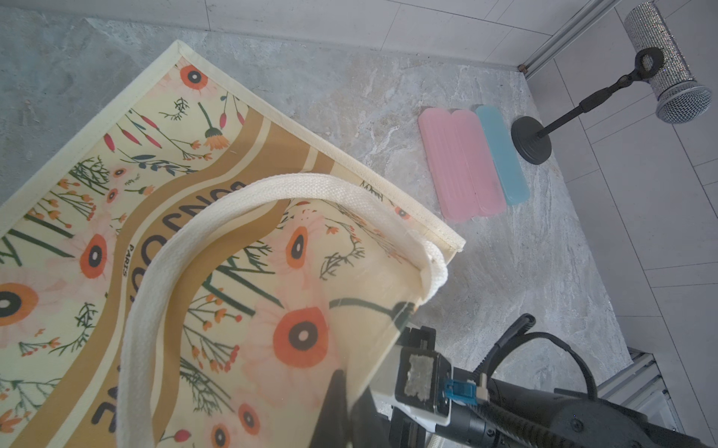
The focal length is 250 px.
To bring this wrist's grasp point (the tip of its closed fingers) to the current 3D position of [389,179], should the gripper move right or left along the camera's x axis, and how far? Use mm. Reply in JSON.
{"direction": "right", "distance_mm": 70}

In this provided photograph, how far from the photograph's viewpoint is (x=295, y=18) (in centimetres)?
42.7

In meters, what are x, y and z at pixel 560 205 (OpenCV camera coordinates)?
(0.503, -0.065, 0.596)

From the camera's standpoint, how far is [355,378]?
87 mm

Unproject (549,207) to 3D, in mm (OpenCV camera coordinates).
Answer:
(468, -60, 581)

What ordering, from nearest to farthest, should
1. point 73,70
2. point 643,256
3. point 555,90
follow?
point 73,70 → point 643,256 → point 555,90

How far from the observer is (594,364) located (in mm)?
513

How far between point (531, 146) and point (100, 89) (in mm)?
805

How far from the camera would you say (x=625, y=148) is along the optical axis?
55.4cm

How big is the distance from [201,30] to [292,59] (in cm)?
13.9

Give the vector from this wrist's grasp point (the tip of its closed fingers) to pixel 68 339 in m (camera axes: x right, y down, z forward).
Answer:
(-0.232, 0.030, 0.111)

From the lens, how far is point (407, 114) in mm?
491

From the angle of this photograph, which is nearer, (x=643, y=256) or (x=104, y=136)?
(x=104, y=136)

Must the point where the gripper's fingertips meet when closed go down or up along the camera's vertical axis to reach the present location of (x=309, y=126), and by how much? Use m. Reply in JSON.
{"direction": "up", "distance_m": 0.216}

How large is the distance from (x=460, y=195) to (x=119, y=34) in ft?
1.914

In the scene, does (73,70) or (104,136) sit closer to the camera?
(104,136)

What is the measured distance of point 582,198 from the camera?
0.625m

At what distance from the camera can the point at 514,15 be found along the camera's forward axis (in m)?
0.533

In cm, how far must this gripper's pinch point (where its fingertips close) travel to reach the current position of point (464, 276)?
41.1

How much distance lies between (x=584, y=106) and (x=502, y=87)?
184 millimetres

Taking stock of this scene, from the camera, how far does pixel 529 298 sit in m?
0.493

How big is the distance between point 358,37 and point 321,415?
587mm

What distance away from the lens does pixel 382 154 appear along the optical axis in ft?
1.466

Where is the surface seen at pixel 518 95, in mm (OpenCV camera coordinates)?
(435, -337, 642)

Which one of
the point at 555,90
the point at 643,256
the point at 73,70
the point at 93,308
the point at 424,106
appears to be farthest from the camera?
the point at 555,90

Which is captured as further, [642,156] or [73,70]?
[642,156]

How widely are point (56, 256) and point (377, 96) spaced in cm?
48.4
